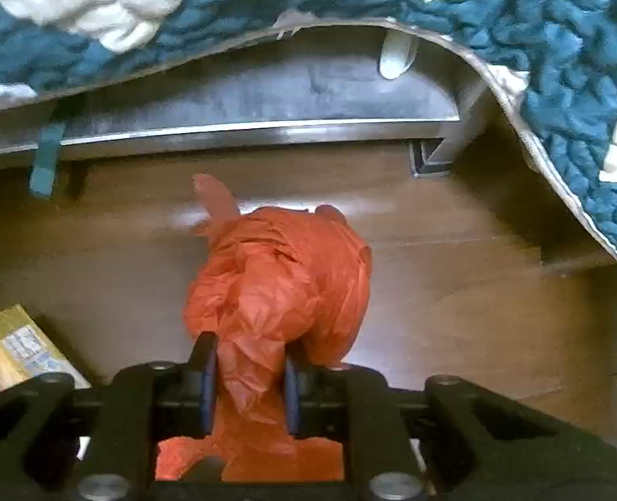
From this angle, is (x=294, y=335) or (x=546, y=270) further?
(x=546, y=270)

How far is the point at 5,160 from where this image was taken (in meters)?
0.305

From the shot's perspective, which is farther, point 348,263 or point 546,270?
point 546,270

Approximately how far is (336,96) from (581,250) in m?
0.242

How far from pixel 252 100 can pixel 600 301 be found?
1.230ft

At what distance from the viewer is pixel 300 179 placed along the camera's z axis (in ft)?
1.386

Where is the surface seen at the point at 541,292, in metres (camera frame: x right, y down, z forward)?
(0.216, 0.039, 0.422)

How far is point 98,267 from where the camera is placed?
0.391 metres

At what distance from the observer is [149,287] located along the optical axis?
0.392 meters

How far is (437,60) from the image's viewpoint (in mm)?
328

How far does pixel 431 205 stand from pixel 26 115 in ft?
1.100

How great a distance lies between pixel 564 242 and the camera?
41.2 cm

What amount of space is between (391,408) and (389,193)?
35.7 cm

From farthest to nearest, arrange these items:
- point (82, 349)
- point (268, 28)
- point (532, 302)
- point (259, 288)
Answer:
point (532, 302), point (82, 349), point (268, 28), point (259, 288)

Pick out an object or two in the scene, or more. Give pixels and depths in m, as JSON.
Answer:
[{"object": "crumpled orange plastic bag", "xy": [281, 276], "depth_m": 0.129}, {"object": "yellow box", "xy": [14, 342], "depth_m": 0.324}]

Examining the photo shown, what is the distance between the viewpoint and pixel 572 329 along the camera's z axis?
1.372 feet

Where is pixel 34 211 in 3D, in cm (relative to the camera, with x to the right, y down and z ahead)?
(-24.4, -3.3, 39.5)

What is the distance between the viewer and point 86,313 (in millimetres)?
382
